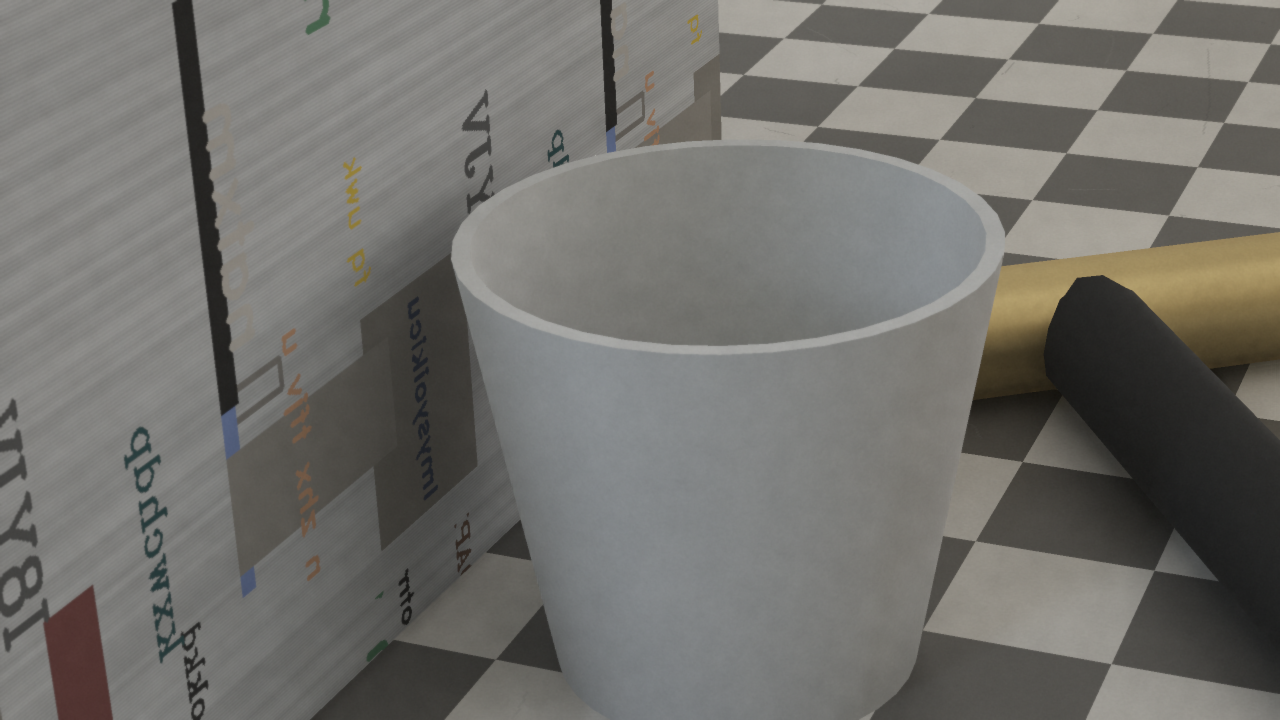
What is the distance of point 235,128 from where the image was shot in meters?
0.38

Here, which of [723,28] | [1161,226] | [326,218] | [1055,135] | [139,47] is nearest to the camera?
[139,47]

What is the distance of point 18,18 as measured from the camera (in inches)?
13.18

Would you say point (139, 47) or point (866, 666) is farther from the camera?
point (866, 666)

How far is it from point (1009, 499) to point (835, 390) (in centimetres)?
12.0

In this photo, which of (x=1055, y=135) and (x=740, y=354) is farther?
(x=1055, y=135)

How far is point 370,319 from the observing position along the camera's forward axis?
42.8cm

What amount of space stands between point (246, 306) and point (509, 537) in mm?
107

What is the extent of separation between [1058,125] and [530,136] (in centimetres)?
24.3

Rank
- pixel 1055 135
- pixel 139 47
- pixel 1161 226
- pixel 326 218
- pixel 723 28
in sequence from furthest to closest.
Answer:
1. pixel 723 28
2. pixel 1055 135
3. pixel 1161 226
4. pixel 326 218
5. pixel 139 47

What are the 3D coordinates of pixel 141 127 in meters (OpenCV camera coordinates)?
(-0.070, -0.033, 0.363)

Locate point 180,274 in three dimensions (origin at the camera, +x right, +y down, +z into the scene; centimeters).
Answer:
(-6.7, -1.2, 37.7)

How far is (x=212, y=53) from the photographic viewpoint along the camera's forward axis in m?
0.38

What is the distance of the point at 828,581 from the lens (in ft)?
1.32

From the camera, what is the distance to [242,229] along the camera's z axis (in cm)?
39.0

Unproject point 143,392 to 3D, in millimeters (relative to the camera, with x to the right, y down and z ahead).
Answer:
(-72, 5, 373)

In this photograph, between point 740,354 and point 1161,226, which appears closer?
point 740,354

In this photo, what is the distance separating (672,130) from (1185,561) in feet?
0.45

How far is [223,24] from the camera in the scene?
1.236 ft

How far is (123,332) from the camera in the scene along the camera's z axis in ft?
1.20

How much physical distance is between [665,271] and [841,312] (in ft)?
0.10

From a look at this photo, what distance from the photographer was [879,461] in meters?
0.40

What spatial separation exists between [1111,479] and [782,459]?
131 mm
